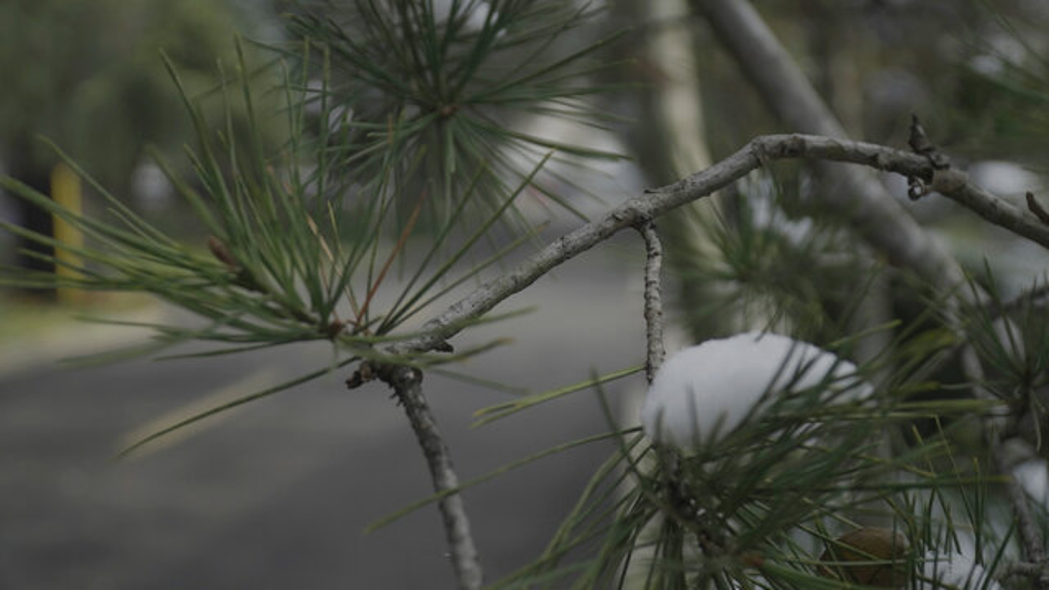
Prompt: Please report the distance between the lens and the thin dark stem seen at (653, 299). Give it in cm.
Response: It's about 46.1 cm away.

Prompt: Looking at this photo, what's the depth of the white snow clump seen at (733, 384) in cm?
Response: About 42.8 cm.

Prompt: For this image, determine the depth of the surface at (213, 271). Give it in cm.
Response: 44.5 cm.

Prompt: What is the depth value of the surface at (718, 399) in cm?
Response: Roughly 42.6 cm.

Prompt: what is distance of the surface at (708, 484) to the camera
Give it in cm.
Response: The depth is 43.0 cm.

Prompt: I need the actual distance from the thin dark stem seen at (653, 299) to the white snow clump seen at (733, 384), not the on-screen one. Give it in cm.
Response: That's roughly 5.4 cm.

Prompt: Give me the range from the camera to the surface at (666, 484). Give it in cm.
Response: Maybe 43.4 cm.

